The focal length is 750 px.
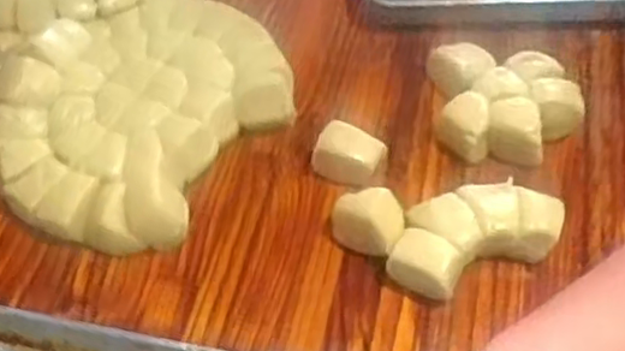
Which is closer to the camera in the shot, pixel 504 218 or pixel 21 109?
pixel 504 218

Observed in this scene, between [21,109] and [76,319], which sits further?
[21,109]

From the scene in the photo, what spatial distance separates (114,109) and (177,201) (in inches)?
5.50

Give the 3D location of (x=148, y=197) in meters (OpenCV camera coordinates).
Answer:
(-0.155, 0.021, 0.702)

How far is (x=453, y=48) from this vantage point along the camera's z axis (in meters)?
0.838

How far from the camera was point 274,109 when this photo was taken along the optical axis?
2.649ft

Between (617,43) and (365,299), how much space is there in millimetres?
444

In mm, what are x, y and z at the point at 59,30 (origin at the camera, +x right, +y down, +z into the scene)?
(-287, -165, 841)

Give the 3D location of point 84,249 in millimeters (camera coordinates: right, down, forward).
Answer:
(-225, 73, 728)

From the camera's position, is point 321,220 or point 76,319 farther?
point 321,220

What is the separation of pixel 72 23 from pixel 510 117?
0.498 meters

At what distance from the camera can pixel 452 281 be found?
26.18 inches

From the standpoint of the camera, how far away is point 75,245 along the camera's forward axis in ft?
2.400

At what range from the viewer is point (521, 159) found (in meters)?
0.779

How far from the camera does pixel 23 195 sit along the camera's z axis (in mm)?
725

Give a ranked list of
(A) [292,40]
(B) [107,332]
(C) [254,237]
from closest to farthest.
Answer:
(B) [107,332], (C) [254,237], (A) [292,40]

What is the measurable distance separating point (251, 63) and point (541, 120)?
308 millimetres

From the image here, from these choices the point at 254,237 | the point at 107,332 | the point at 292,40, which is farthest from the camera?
the point at 292,40

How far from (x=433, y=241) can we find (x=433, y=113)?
7.87 inches

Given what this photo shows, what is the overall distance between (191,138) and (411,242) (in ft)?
0.798

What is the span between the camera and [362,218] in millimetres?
689

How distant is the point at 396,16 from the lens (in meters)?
0.888

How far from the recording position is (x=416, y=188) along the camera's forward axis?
2.474ft
